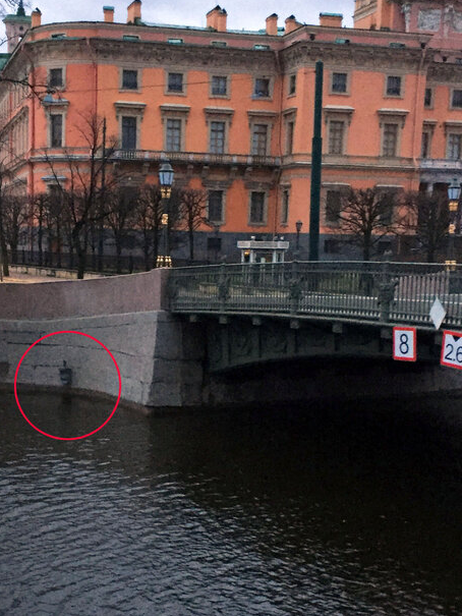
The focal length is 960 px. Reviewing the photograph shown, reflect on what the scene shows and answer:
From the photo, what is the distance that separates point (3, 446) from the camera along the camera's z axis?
68.3ft

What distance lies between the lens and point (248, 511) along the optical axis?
55.0ft

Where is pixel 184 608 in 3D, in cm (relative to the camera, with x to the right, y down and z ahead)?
(-60, 395, 1233)

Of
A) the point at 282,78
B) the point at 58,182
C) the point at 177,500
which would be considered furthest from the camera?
the point at 282,78

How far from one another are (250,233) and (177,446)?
48.5 meters

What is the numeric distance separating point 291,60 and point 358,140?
709cm

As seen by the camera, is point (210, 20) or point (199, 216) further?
point (210, 20)

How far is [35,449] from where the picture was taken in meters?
20.6

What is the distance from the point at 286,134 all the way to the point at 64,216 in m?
21.9

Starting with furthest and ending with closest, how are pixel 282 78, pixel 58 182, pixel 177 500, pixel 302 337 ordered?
pixel 282 78 → pixel 58 182 → pixel 302 337 → pixel 177 500

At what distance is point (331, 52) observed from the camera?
67.2 metres

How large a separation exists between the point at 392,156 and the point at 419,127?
275 cm

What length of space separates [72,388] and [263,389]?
5.46m

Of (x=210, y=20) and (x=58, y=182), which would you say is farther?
(x=210, y=20)

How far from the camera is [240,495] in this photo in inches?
698

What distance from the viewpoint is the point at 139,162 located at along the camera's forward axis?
65623mm

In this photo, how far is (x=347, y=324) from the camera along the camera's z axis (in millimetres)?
19920

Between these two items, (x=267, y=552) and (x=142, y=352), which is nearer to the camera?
(x=267, y=552)

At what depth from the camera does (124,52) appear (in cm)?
6589

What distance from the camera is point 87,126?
65316 millimetres

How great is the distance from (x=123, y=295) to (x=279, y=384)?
5.01m

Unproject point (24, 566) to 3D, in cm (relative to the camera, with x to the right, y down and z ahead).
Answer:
(-298, 374, 1347)

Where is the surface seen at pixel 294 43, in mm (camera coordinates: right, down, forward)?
(4160, -17530, 66374)
